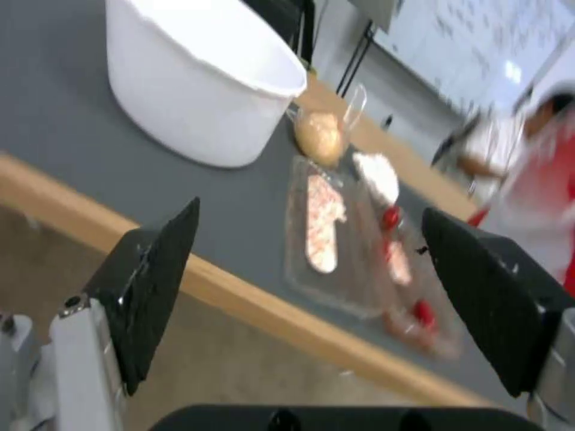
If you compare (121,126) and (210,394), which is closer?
(121,126)

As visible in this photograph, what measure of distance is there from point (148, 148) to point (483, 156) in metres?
2.189

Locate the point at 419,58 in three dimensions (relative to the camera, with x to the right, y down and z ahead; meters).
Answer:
(1.228, -1.097, 2.676)

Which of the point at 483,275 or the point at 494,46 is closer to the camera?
the point at 483,275

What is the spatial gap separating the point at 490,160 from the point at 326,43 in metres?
1.640

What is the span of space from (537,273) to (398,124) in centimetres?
334.8

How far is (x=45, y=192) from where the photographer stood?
0.716ft

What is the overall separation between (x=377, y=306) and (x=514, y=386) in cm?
26.3

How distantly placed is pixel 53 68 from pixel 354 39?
2.876m

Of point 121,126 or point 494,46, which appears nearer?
point 121,126

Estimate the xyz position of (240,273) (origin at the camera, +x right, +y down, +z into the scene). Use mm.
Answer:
(-42, 39, 264)

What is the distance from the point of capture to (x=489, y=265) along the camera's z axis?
8.6 centimetres

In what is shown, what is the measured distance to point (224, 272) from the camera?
0.257 meters

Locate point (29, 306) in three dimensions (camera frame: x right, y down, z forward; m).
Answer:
(-0.756, 0.197, 0.846)

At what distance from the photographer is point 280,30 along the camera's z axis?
670mm

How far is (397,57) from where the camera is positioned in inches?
105.28

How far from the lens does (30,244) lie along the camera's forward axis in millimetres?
948

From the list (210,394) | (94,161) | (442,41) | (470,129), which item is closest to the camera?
(94,161)

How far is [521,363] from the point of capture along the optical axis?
0.076 meters

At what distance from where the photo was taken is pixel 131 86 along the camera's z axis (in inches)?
11.24

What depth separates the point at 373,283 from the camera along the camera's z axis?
0.359 meters

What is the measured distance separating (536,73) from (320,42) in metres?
2.037

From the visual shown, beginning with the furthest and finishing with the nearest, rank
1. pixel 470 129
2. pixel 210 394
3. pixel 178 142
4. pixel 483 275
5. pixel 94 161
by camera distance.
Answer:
pixel 470 129, pixel 210 394, pixel 178 142, pixel 94 161, pixel 483 275
